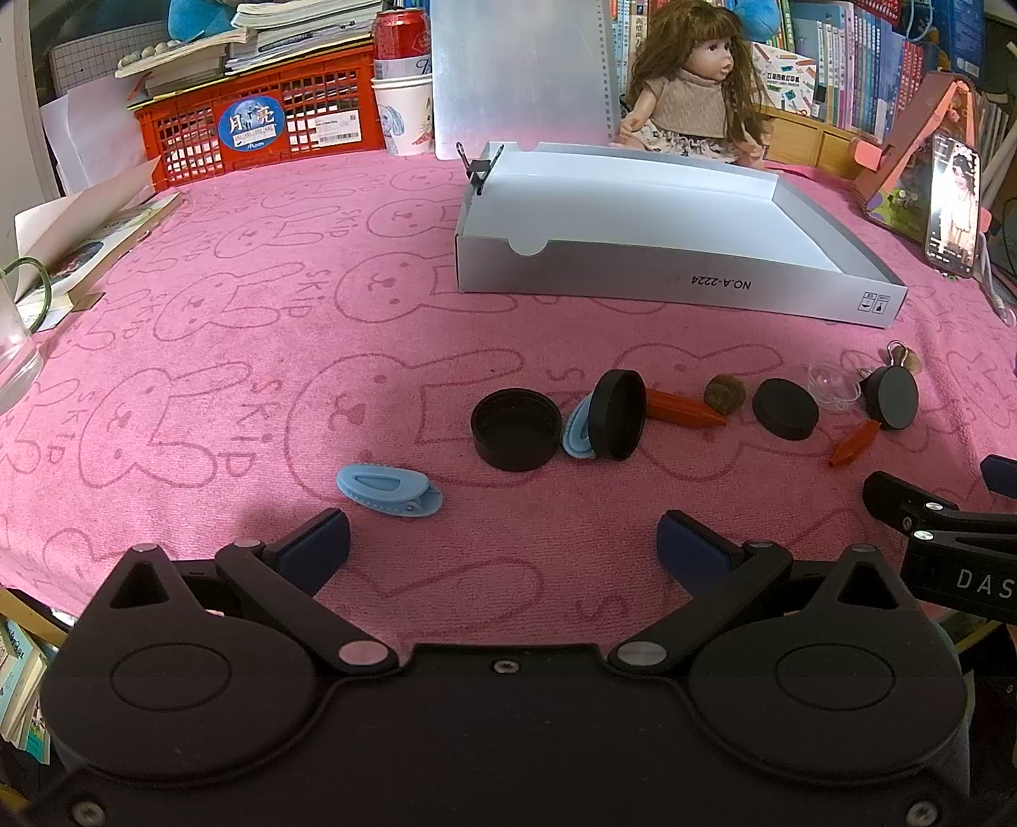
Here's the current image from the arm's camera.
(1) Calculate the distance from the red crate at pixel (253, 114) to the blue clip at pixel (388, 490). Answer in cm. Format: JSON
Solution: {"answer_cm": 61.3}
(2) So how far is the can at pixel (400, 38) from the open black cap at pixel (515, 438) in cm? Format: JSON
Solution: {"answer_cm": 47.9}
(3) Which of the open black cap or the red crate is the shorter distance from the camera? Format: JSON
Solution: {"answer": "open black cap"}
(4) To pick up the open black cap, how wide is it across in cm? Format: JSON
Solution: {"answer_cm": 3.4}
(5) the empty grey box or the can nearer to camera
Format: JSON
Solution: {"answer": "empty grey box"}
